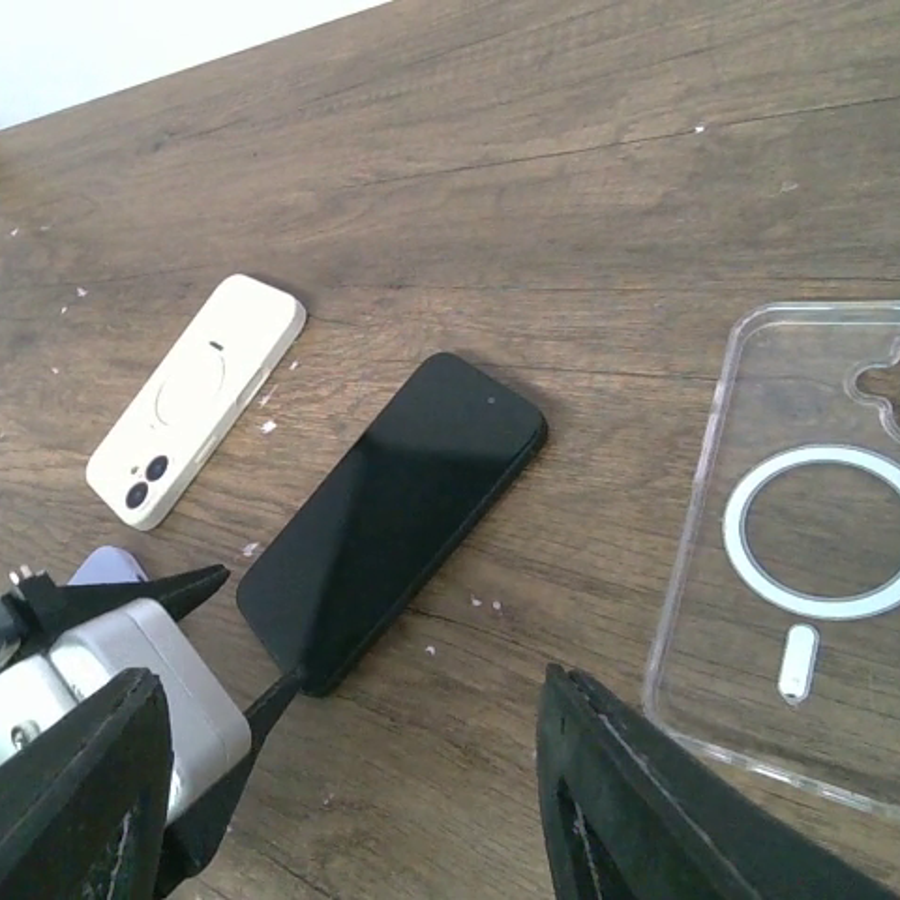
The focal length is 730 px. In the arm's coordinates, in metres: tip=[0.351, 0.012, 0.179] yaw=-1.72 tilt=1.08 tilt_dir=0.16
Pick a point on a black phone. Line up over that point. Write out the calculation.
Black phone: pixel (452, 435)
Going straight down, the gripper lands at: (626, 822)
Offset right in the picture ≈ -0.041 m
Offset up in the picture ≈ 0.144 m
Picture right, in the arm's axes = (cos(yaw), sin(yaw)) = (cos(-1.72), sin(-1.72)) = (-0.149, -0.989)
Picture up, in the arm's axes = (-sin(yaw), cos(yaw)) = (0.989, -0.149)
Move = offset right * picture right + offset up * picture up = -0.041 * (-0.149, -0.989) + 0.144 * (0.989, -0.149) = (0.149, 0.019) m
New position = tip + move = (0.351, 0.012) + (0.149, 0.019) = (0.500, 0.031) m
Length of the move = sqrt(0.149^2 + 0.019^2) = 0.150 m
Lined up before moving (within 0.02 m)? 0.150 >= 0.02, so no
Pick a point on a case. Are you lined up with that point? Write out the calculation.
Case: pixel (810, 685)
Going straight down, the gripper lands at: (626, 822)
Offset right in the picture ≈ 0.058 m
Offset up in the picture ≈ 0.033 m
Picture right, in the arm's axes = (cos(yaw), sin(yaw)) = (cos(-1.72), sin(-1.72)) = (-0.149, -0.989)
Picture up, in the arm's axes = (-sin(yaw), cos(yaw)) = (0.989, -0.149)
Move = offset right * picture right + offset up * picture up = 0.058 * (-0.149, -0.989) + 0.033 * (0.989, -0.149) = (0.024, -0.062) m
New position = tip + move = (0.351, 0.012) + (0.024, -0.062) = (0.375, -0.050) m
Length of the move = sqrt(0.024^2 + (-0.062)^2) = 0.066 m
Lined up (within 0.02 m)? 0.066 >= 0.02, so no
